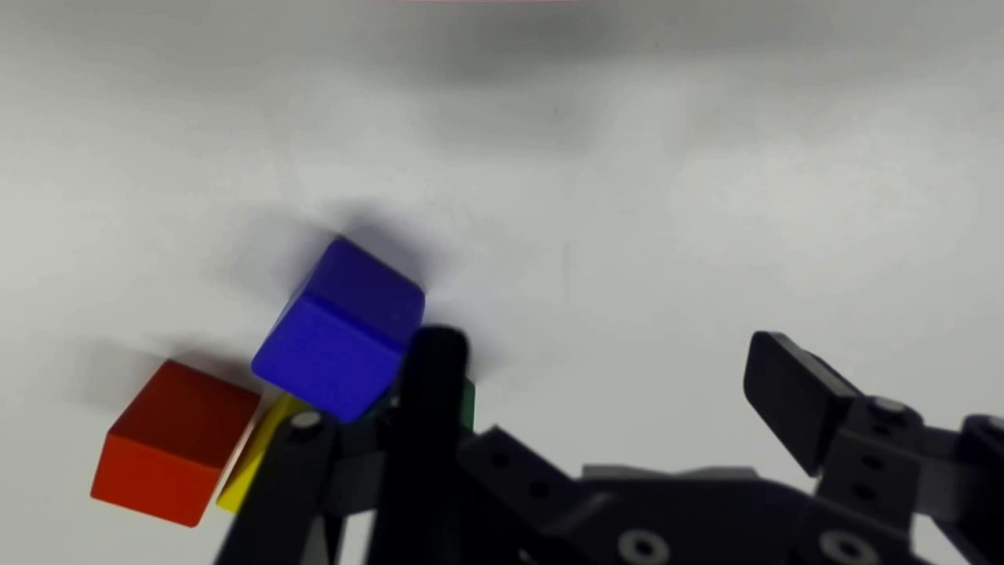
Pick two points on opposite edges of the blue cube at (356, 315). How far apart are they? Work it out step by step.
Real size ≈ 6.8 cm
Edges: (304, 400), (388, 265)
Apparent size = sqrt((388 - 304)^2 + (400 - 265)^2) = 159 px
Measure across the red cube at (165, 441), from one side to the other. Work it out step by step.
Real size ≈ 5.1 cm
Edges: (117, 420), (224, 467)
Apparent size = sqrt((224 - 117)^2 + (467 - 420)^2) = 117 px
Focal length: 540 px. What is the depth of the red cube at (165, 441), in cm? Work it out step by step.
Depth = focal length * real size / apparent size = 540 * 5.1 / 117 = 23.5 cm
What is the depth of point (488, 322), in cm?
26.6
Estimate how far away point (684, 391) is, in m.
0.291
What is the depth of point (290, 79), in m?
0.207
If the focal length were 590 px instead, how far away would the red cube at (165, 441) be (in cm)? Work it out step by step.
Depth = focal length * real size / apparent size = 590 * 5.1 / 117 = 25.7 cm
